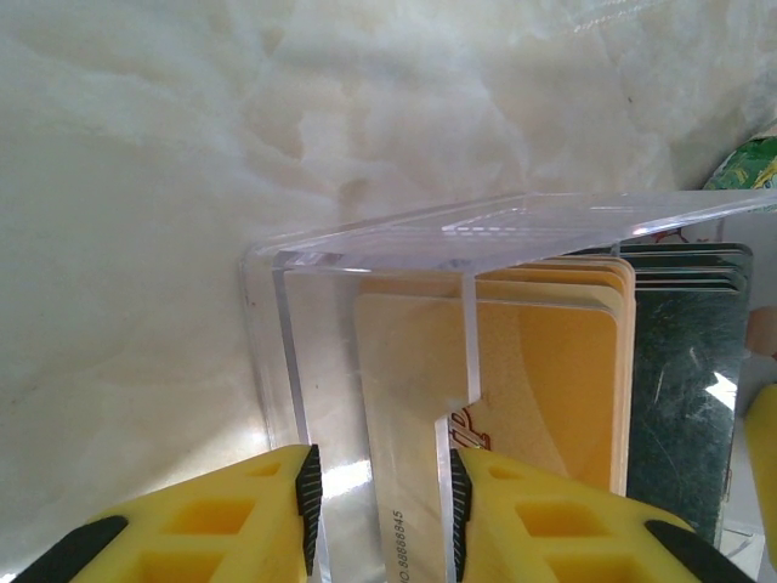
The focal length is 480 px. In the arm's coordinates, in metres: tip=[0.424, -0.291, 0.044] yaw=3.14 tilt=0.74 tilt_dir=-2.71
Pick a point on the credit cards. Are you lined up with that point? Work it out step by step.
Credit cards: at (534, 389)
Going straight down, the gripper lands at: (312, 423)
Error right in the image ≈ 0.024 m
Error up in the image ≈ 0.016 m
Image right, in the arm's axes = (cos(yaw), sin(yaw)) = (cos(3.14), sin(3.14)) = (-1.000, 0.002)
Image up, in the arm's axes = (-sin(yaw), cos(yaw)) = (-0.002, -1.000)
Move = error right · image right + error up · image up = 0.024 · (-1.000, 0.002) + 0.016 · (-0.002, -1.000) = (-0.024, -0.016) m
Target = tip + move = (0.424, -0.291) + (-0.024, -0.016) = (0.400, -0.307) m
Length of the move = √((-0.024)² + (-0.016)²) = 0.029 m
Lined up (within 0.02 m)? 0.029 ≥ 0.02, so no
